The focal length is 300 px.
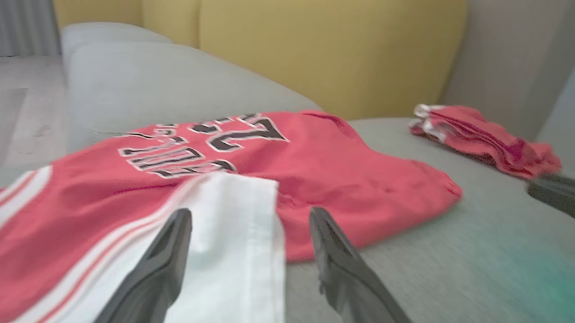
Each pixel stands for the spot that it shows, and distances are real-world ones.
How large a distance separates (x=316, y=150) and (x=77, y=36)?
177.3cm

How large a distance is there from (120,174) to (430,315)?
8.73 inches

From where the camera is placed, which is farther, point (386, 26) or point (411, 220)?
point (386, 26)

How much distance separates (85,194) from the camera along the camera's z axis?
17.1 centimetres

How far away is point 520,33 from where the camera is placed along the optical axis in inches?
29.62

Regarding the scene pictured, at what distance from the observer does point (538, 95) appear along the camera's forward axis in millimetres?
804

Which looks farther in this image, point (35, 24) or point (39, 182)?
point (35, 24)

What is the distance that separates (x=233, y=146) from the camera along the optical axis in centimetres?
27.9

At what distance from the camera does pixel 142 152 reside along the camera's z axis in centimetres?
25.3

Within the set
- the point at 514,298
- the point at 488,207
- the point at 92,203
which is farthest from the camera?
the point at 488,207

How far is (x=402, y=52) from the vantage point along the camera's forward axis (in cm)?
72.1

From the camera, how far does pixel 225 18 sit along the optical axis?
1.256m

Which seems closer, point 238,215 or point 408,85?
point 238,215

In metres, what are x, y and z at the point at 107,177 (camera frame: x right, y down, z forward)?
(-0.123, 0.010, 0.189)

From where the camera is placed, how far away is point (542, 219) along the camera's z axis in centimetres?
30.5

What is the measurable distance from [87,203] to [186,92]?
1.597 feet

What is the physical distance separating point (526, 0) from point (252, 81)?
0.638m

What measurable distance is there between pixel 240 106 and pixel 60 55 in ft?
9.973

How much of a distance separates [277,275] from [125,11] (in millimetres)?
2712

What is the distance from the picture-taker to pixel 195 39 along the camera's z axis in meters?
1.542

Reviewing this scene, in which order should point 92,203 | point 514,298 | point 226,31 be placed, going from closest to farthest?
point 92,203 < point 514,298 < point 226,31

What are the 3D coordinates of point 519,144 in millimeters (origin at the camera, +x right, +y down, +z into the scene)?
(283, -19, 398)

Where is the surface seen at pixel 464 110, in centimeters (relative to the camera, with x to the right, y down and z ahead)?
(26.3, -7.5, 48.6)
